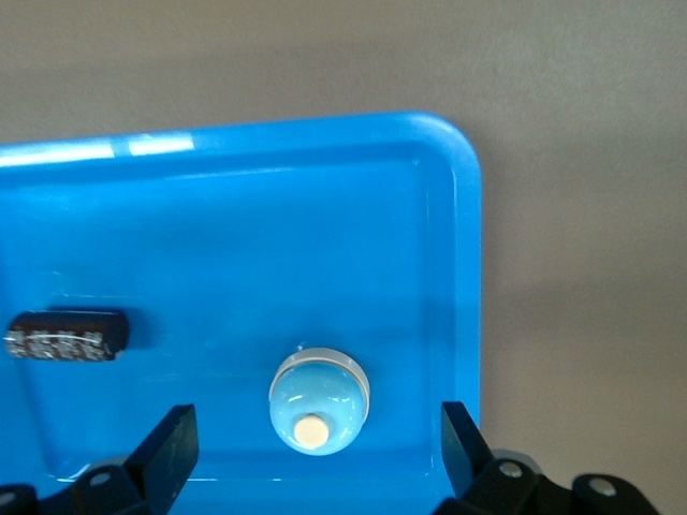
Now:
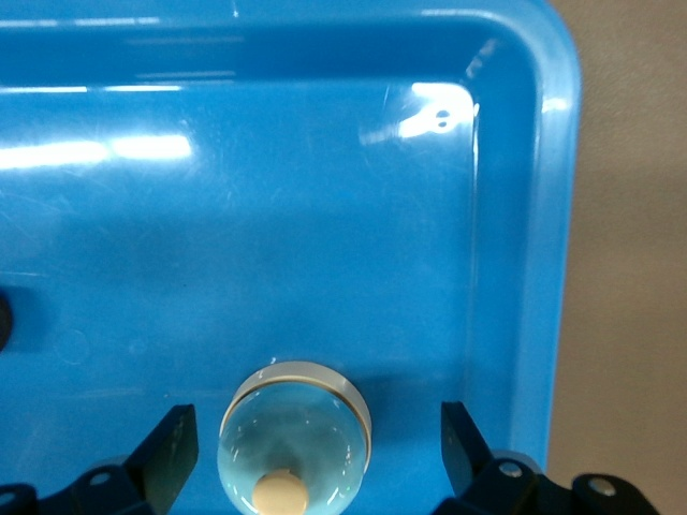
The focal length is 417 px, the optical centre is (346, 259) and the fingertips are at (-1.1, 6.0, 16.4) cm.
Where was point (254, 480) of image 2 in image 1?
[295, 424]
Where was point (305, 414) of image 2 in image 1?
[324, 382]
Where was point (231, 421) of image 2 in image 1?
[276, 388]
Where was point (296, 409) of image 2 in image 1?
[318, 379]
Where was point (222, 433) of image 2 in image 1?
[271, 397]
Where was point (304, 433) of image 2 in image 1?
[324, 393]
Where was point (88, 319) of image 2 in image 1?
[177, 325]
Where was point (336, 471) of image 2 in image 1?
[345, 417]
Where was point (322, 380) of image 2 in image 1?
[334, 359]
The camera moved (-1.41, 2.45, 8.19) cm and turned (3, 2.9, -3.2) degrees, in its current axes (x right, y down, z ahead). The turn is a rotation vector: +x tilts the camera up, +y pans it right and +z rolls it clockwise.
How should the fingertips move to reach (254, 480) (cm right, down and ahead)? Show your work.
Match in image 1: (295, 424)
Lens distortion: small
Corrected for the turn = (295, 424) rotated by (-3, -2.9, 3.2) degrees = (262, 447)
Disparity in y = 447 - 480 = -33 px
Pixels from centre = 447 - 259 = 188 px
Depth = (focal length * move down - pixels from centre * move ahead) / disparity = (417 * 2.45 - 188 * 8.19) / (-33) = (1021.65 - 1539.72) / (-33) = -518.07 / (-33) = 15.7 cm
Right of the camera = (x - centre x) * depth / focal length = (254 - 346) * 15.7 / 417 = -3.5 cm
Down from the camera = (y - centre y) * depth / focal length = (480 - 259) * 15.7 / 417 = 8.3 cm
From the fingertips = (right, down, depth) - fingertips = (-3.5, 8.3, 15.7) - (-1.1, 6.0, 16.4) = (-2.4, 2.3, -0.7) cm
Would closing now pinch that exact spot? no
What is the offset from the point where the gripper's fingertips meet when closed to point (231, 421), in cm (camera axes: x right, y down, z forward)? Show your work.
Match in image 1: (276, 388)
Lens distortion: small
Corrected for the turn = (276, 388) rotated by (-3, -2.9, 3.2) degrees = (245, 409)
Disparity in x = 245 - 231 = 14 px
Pixels from centre = 245 - 346 = -101 px
Depth = (focal length * move right - pixels from centre * move ahead) / disparity = (417 * (-1.41) - (-101) * 8.19) / 14 = (-587.97 - (-827.19)) / 14 = 239.22 / 14 = 17.1 cm
Right of the camera = (x - centre x) * depth / focal length = (231 - 346) * 17.1 / 417 = -4.7 cm
Down from the camera = (y - centre y) * depth / focal length = (421 - 259) * 17.1 / 417 = 6.6 cm
From the fingertips = (right, down, depth) - fingertips = (-4.7, 6.6, 17.1) - (-1.1, 6.0, 16.4) = (-3.6, 0.6, 0.7) cm
Would closing now pinch that exact spot? maybe
